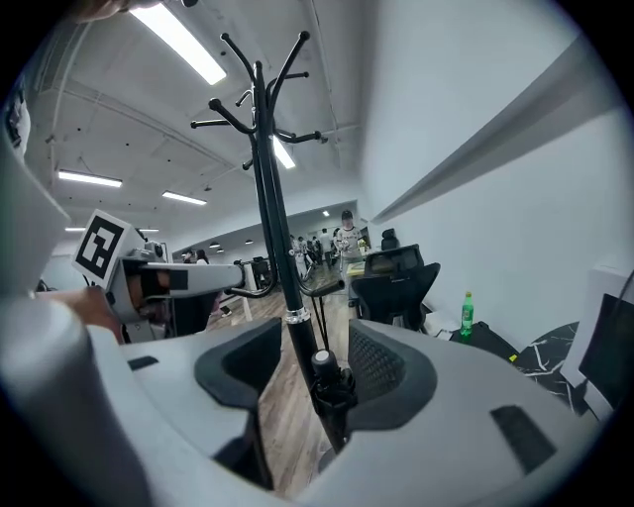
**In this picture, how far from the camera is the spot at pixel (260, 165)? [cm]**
26.6 cm from the camera.

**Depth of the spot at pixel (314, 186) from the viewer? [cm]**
It's about 375.2 cm away.

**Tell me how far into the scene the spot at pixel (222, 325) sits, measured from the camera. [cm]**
Close to 232.3 cm.

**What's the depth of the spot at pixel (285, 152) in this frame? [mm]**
I'd estimate 2279 mm.

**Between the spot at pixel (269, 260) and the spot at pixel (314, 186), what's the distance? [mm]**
About 3849 mm.

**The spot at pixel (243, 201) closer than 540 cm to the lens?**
Yes.

